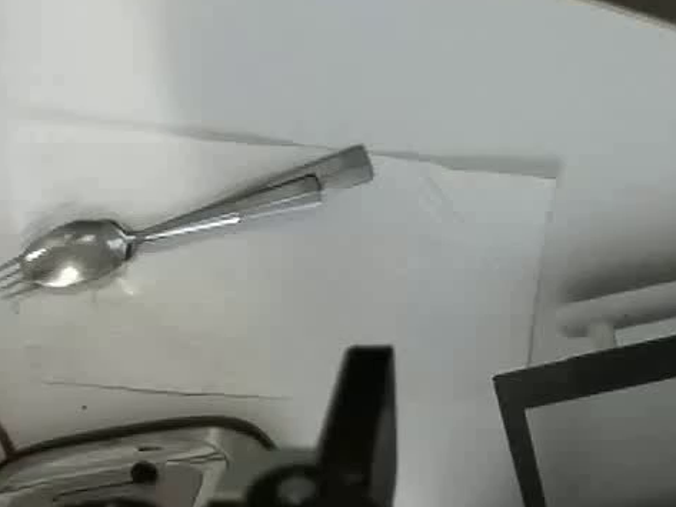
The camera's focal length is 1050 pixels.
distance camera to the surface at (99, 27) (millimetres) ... 533
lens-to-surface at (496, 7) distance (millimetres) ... 514
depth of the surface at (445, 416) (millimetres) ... 610
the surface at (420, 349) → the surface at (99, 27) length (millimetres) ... 238
